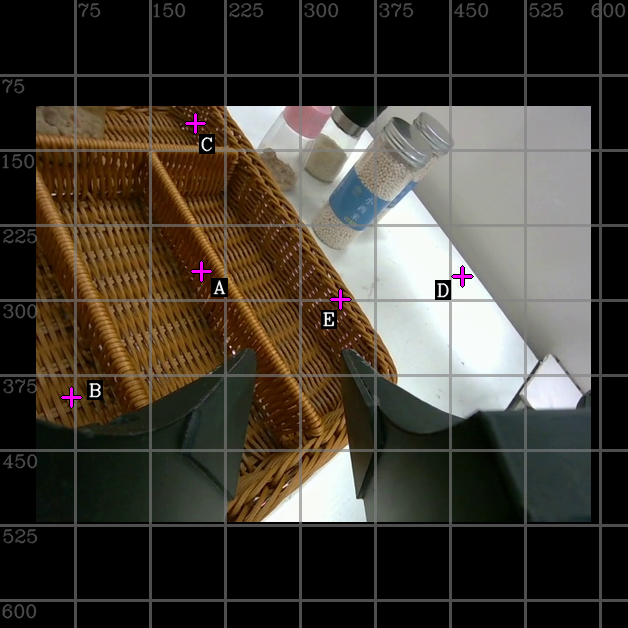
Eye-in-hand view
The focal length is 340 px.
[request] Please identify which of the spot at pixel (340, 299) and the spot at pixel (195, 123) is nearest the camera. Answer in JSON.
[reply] {"estimate": "spot at pixel (340, 299)"}
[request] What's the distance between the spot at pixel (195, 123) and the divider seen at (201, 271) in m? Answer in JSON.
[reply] {"estimate_m": 0.201}
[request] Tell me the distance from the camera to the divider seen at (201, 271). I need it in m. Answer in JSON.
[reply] {"estimate_m": 0.260}
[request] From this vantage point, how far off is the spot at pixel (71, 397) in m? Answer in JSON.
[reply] {"estimate_m": 0.202}
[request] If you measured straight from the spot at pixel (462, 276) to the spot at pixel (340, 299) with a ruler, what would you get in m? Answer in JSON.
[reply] {"estimate_m": 0.389}
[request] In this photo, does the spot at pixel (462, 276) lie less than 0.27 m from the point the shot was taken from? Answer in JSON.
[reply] {"estimate": false}
